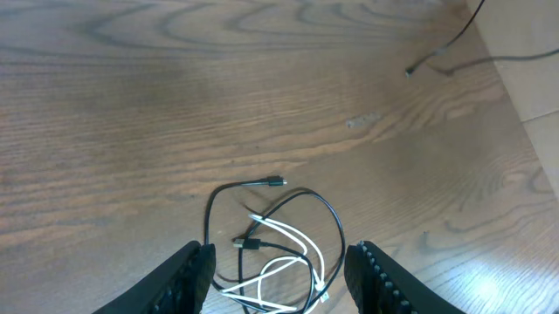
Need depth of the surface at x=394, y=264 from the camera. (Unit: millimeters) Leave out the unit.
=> 75
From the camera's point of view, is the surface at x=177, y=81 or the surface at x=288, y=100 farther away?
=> surface at x=288, y=100
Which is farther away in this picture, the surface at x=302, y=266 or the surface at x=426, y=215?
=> surface at x=426, y=215
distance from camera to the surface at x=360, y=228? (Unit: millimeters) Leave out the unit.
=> 450
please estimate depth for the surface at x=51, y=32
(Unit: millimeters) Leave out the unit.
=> 345
